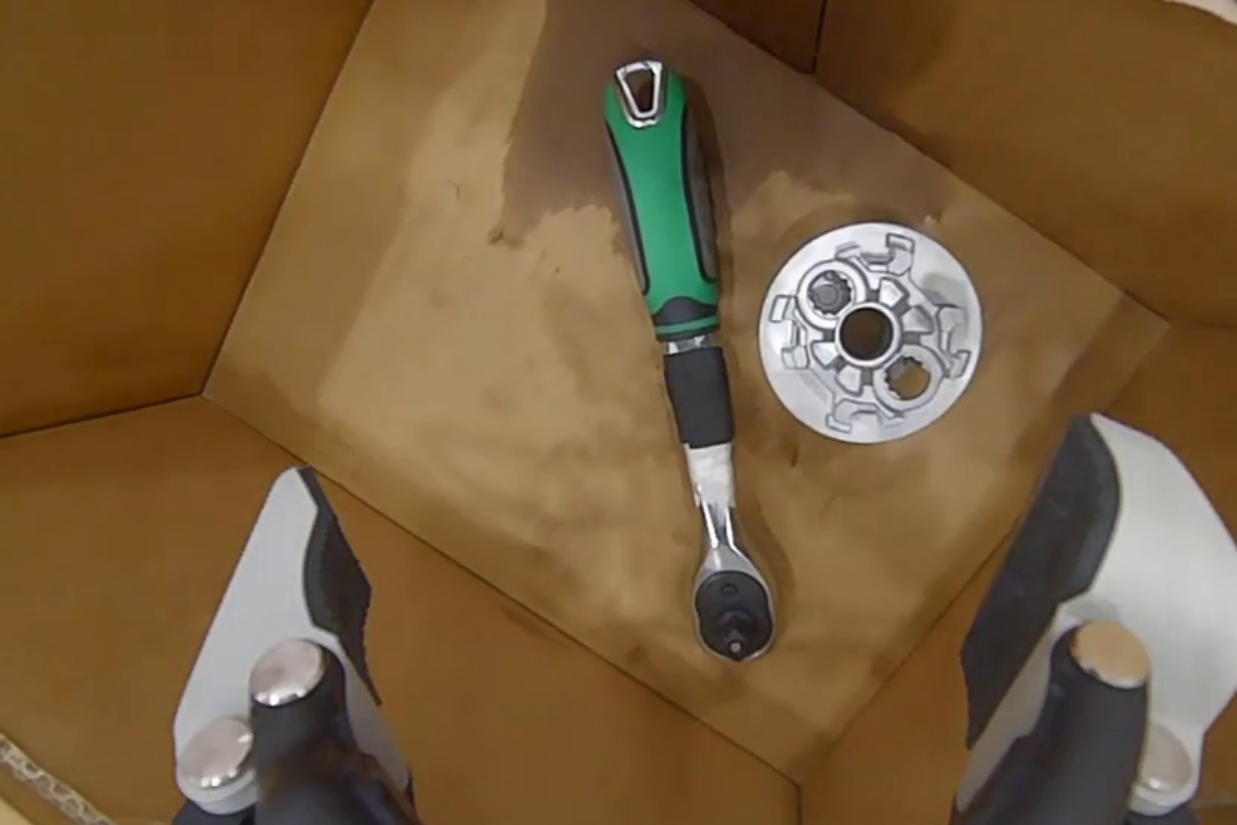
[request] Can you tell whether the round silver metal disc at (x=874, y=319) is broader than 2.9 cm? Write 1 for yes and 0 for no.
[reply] 1
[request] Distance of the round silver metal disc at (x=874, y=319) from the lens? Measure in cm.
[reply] 19 cm
